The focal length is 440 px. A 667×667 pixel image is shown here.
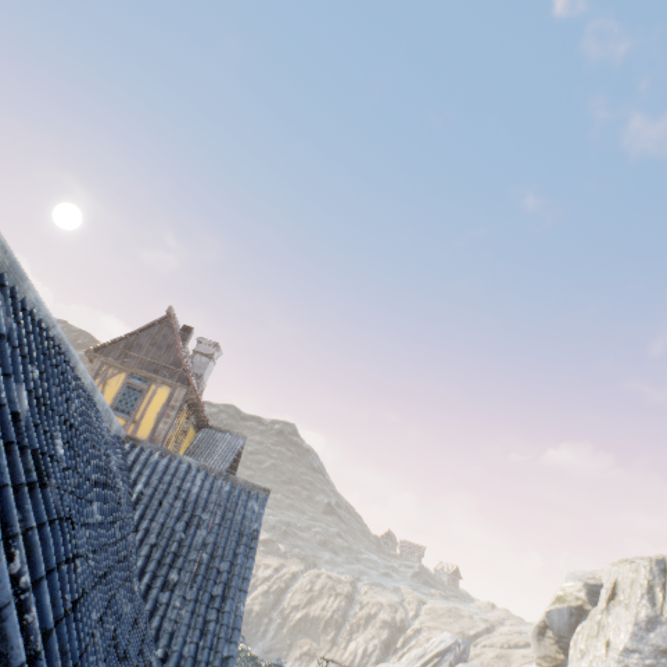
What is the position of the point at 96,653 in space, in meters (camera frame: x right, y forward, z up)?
(-1.39, 2.53, -1.87)

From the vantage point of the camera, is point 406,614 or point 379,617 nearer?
point 379,617

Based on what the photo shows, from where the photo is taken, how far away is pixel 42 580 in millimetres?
1771

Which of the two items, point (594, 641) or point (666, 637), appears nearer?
point (666, 637)

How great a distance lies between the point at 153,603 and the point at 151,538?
3.39ft

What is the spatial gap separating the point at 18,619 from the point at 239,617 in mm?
6151

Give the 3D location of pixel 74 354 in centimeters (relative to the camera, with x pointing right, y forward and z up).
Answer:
(-241, 400, -20)

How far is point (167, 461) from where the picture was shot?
845cm

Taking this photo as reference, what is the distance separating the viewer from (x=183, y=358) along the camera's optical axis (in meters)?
18.9

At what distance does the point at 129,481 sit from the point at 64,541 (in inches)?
228

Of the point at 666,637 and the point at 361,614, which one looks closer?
the point at 666,637

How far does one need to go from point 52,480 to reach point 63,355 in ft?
5.13

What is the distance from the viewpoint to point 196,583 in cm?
686

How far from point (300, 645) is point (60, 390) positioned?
6390cm

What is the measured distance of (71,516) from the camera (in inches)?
102

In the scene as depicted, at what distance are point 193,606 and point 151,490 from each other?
2.12 meters

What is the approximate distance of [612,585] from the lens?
34.5 m

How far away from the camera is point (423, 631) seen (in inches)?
2430

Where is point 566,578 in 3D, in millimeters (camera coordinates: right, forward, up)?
(20326, 39856, -21618)

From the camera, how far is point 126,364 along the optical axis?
18.6m

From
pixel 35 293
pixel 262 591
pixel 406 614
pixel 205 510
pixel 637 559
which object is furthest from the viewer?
pixel 406 614

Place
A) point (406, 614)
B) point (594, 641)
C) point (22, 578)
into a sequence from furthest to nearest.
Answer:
point (406, 614) > point (594, 641) > point (22, 578)

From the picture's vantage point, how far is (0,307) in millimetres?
2183
